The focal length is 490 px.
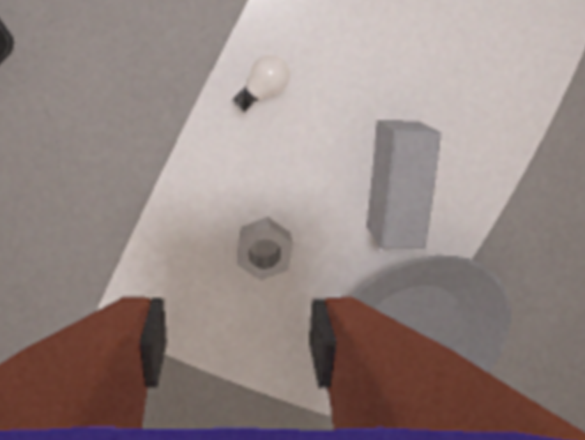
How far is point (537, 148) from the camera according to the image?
0.312 m

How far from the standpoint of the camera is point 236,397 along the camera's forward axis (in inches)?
14.22

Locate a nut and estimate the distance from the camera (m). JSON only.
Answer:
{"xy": [270, 261], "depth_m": 0.308}

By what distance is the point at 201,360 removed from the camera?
342mm

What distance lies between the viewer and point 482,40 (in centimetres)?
27.9

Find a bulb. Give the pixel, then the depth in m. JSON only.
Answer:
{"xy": [263, 81], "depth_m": 0.254}

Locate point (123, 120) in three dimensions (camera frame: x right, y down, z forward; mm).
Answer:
(-102, -59, 277)

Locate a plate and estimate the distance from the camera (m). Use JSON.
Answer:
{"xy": [445, 305], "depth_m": 0.340}

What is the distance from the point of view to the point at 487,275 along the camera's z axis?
1.034ft

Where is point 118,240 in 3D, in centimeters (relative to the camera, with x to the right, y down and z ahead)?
(-11.3, 1.5, 30.5)

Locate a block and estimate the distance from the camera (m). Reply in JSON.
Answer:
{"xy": [401, 183], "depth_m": 0.265}

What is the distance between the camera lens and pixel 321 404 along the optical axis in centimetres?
36.8

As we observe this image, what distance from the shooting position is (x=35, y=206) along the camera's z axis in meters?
0.291

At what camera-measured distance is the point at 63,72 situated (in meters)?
0.262
